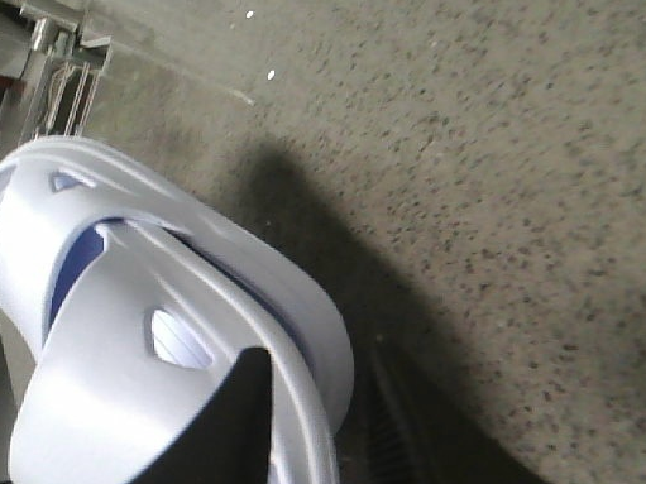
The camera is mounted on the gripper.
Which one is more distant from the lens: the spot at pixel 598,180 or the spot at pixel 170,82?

spot at pixel 170,82

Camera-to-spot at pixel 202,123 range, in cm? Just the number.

46.8

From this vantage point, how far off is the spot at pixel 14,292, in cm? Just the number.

27.4

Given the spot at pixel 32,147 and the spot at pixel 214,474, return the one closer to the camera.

spot at pixel 214,474

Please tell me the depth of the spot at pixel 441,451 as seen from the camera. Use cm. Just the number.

7.9

